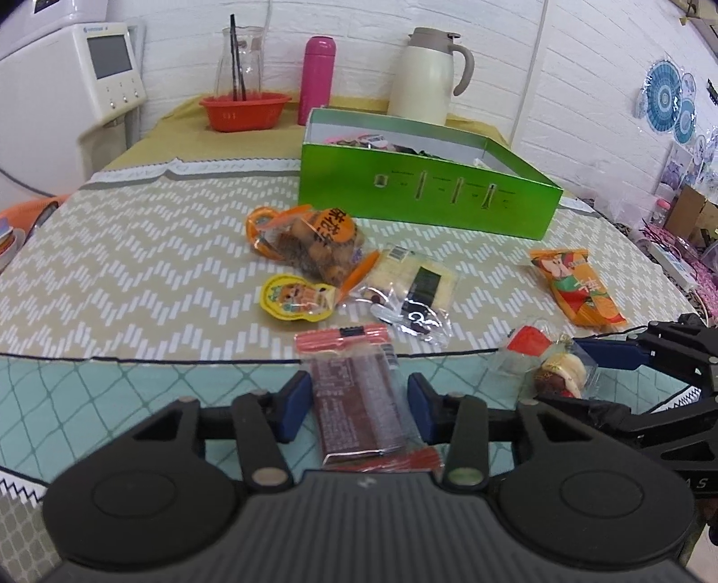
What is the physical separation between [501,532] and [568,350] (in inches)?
6.34

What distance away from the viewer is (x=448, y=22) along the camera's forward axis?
56.3cm

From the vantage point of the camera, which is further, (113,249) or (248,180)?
(248,180)

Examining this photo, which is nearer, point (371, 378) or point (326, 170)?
point (371, 378)

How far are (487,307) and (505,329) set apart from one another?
24mm

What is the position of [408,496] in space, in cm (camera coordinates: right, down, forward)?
(0.7, 3.7, 5.5)

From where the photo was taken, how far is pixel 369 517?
4.9 centimetres

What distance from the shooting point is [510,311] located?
23.9cm

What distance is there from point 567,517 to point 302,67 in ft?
2.617

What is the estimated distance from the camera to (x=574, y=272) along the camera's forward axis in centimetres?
26.5

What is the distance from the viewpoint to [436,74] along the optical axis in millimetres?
557

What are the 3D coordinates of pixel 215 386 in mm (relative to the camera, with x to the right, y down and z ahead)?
(-79, 45, 154)

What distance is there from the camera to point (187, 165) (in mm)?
369

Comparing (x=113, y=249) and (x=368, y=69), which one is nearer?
(x=113, y=249)

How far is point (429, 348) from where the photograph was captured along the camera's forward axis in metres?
0.199

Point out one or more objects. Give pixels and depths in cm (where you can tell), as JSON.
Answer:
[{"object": "cracker pack", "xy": [413, 282], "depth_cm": 21.9}, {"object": "long red-brown snack bar", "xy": [355, 395], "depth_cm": 14.5}, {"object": "yellow jelly cup", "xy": [295, 298], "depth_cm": 18.8}, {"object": "glass jug", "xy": [251, 75]}, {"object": "green box", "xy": [426, 188], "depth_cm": 29.5}, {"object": "cream thermos", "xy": [426, 76], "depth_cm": 55.9}]

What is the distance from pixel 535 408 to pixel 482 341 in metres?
0.126

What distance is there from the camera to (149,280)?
20.1 cm
